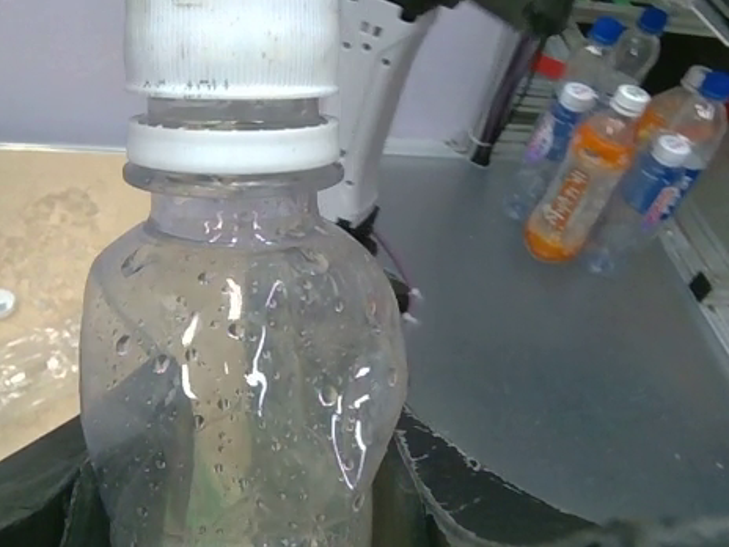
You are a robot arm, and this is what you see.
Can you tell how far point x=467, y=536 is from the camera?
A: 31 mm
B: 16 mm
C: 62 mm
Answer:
C
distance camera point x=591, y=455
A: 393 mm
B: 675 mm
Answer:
B
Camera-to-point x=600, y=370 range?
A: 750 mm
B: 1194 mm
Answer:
A
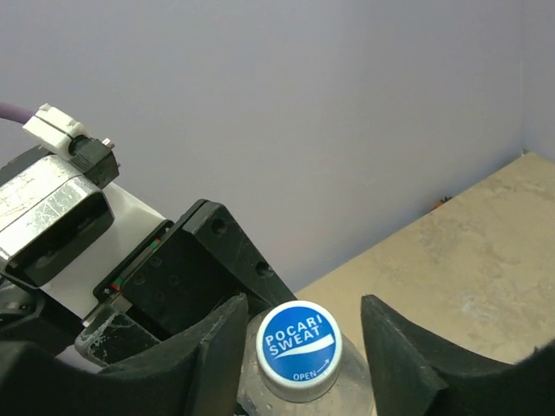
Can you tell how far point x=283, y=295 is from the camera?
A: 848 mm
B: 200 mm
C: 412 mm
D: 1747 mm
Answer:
B
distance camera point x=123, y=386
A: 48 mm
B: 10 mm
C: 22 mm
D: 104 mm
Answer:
A
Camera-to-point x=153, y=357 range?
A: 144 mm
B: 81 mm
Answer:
B
